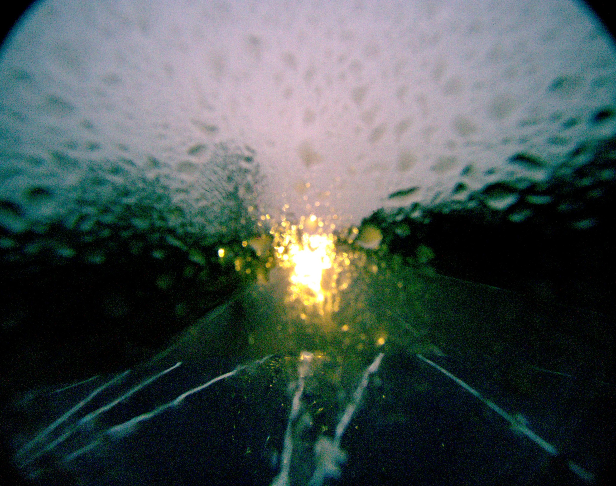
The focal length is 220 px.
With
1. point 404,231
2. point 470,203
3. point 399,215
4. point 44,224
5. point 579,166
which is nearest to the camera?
point 579,166

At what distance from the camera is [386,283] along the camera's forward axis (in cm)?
859

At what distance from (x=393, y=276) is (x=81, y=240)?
183 ft

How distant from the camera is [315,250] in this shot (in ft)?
77.8

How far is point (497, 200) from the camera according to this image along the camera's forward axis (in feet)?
39.7

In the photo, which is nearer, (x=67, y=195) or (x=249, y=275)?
(x=249, y=275)

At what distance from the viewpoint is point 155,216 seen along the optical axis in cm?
4345

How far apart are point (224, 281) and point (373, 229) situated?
33001mm

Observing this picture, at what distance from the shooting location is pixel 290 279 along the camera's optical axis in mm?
10020

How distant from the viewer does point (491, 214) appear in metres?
12.7

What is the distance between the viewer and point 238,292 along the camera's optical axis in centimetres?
790

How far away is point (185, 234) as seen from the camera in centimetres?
6667

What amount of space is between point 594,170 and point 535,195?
6.32ft

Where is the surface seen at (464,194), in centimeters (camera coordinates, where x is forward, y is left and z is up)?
(1614, -1158, 378)

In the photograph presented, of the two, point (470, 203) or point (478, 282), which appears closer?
point (478, 282)

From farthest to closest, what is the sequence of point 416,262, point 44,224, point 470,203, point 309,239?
1. point 44,224
2. point 309,239
3. point 416,262
4. point 470,203

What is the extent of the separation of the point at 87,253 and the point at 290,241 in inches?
1674

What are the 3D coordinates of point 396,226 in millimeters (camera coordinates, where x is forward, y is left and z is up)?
(28834, -11604, 2485)

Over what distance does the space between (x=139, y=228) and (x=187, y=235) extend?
21483 millimetres

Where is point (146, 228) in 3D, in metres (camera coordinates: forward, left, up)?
(51.58, 38.88, 4.11)

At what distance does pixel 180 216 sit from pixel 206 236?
1131 cm

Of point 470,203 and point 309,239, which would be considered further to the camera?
point 309,239

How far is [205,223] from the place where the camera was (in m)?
73.5
